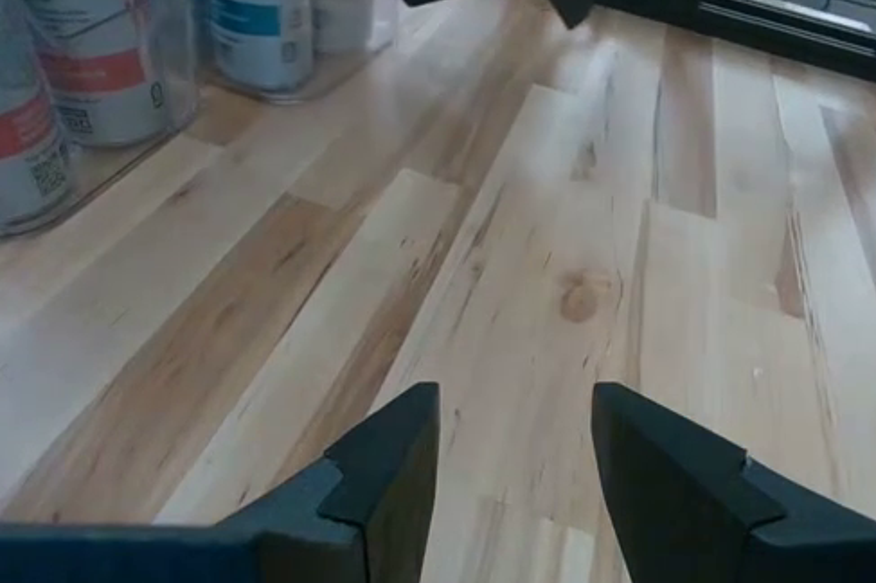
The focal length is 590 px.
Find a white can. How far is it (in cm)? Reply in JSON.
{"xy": [270, 9], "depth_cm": 31.7}
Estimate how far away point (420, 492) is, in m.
0.084
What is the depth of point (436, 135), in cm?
35.0
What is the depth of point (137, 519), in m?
0.176
